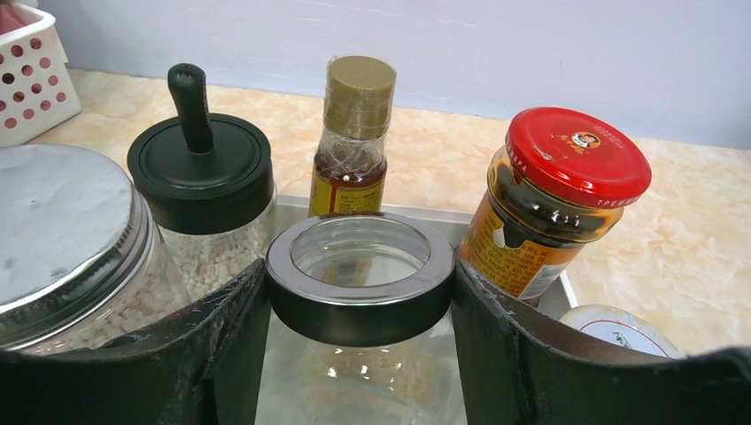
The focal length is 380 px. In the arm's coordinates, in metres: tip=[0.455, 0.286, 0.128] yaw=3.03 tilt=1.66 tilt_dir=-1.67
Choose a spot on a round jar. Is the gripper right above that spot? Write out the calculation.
Round jar: at (569, 173)
Going straight down, the gripper lands at: (364, 271)
Error right in the image ≈ 0.082 m
Error up in the image ≈ 0.033 m
Image right, in the arm's axes = (cos(yaw), sin(yaw)) = (cos(3.03), sin(3.03)) = (-0.994, 0.111)
Image up, in the arm's axes = (-sin(yaw), cos(yaw)) = (-0.111, -0.994)
Move = error right × image right + error up × image up = 0.082 × (-0.994, 0.111) + 0.033 × (-0.111, -0.994) = (-0.085, -0.024) m
Goal = tip + move = (0.455, 0.286) + (-0.085, -0.024) = (0.370, 0.262) m
Distance to move = √((-0.085)² + (-0.024)²) = 0.088 m
Lined up (within 0.02 m)? 0.088 ≥ 0.02, so no
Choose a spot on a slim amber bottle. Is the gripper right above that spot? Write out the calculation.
Slim amber bottle: at (360, 79)
Going straight down, the gripper lands at: (364, 271)
Error right in the image ≈ -0.008 m
Error up in the image ≈ 0.056 m
Image right, in the arm's axes = (cos(yaw), sin(yaw)) = (cos(3.03), sin(3.03)) = (-0.994, 0.111)
Image up, in the arm's axes = (-sin(yaw), cos(yaw)) = (-0.111, -0.994)
Move = error right × image right + error up × image up = -0.008 × (-0.994, 0.111) + 0.056 × (-0.111, -0.994) = (0.002, -0.057) m
Goal = tip + move = (0.455, 0.286) + (0.002, -0.057) = (0.457, 0.229) m
Distance to move = √(0.002² + (-0.057)²) = 0.057 m
Lined up (within 0.02 m)? 0.057 ≥ 0.02, so no
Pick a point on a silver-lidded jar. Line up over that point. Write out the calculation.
Silver-lidded jar: at (89, 278)
Going straight down, the gripper lands at: (364, 271)
Error right in the image ≈ -0.068 m
Error up in the image ≈ -0.040 m
Image right, in the arm's axes = (cos(yaw), sin(yaw)) = (cos(3.03), sin(3.03)) = (-0.994, 0.111)
Image up, in the arm's axes = (-sin(yaw), cos(yaw)) = (-0.111, -0.994)
Move = error right × image right + error up × image up = -0.068 × (-0.994, 0.111) + (-0.040) × (-0.111, -0.994) = (0.072, 0.032) m
Goal = tip + move = (0.455, 0.286) + (0.072, 0.032) = (0.527, 0.318) m
Distance to move = √(0.072² + 0.032²) = 0.079 m
Lined up to begin with (within 0.02 m)? 0.079 ≥ 0.02, so no
